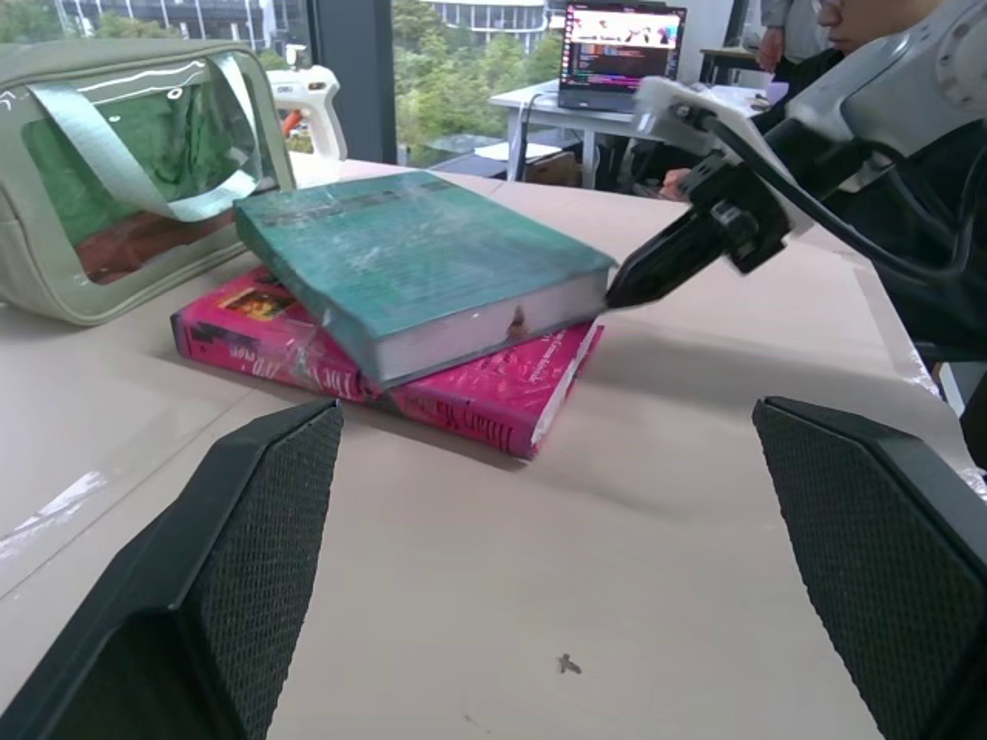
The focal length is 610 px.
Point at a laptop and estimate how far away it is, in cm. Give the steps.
Location: (619, 45)
Edges: (564, 51), (677, 61)
Size in pixels = sqrt((677 - 564)^2 + (61 - 51)^2) = 113 px
Real size ≈ 24.9 cm
Distance from the camera = focal length * real size / size in pixels = 610 * 24.9 / 113 = 134.4 cm
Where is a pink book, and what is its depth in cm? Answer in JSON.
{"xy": [501, 400], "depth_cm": 29.9}
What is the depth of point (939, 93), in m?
0.272
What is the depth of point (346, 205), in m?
0.451
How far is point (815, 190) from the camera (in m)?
0.307
